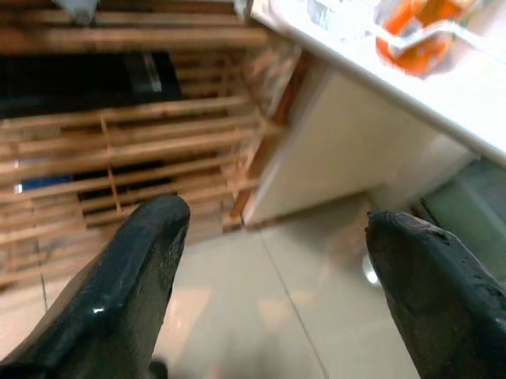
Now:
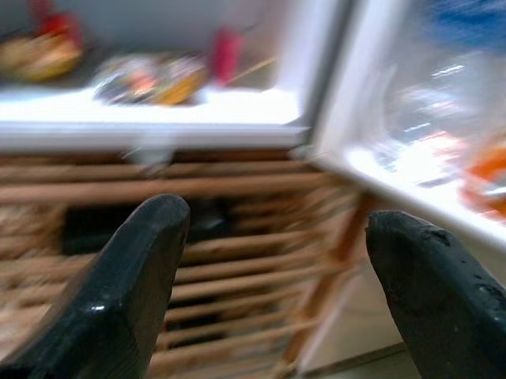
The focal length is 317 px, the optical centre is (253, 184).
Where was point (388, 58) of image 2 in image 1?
out of view
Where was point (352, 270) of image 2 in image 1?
[290, 132]
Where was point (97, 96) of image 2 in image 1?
out of view
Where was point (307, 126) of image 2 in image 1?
out of view
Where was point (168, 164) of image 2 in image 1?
[102, 11]
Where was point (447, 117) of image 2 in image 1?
out of view
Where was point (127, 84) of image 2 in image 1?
out of view
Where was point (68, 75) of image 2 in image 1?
out of view
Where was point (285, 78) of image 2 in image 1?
out of view
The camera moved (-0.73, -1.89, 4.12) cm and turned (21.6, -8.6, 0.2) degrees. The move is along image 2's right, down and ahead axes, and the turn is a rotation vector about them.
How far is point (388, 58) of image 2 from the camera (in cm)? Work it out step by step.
Match in image 1: out of view, so can't triangulate
Estimated depth ≈ 21.3 cm
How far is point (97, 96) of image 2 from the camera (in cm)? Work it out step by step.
Match in image 1: out of view, so can't triangulate
Estimated depth ≈ 35.9 cm
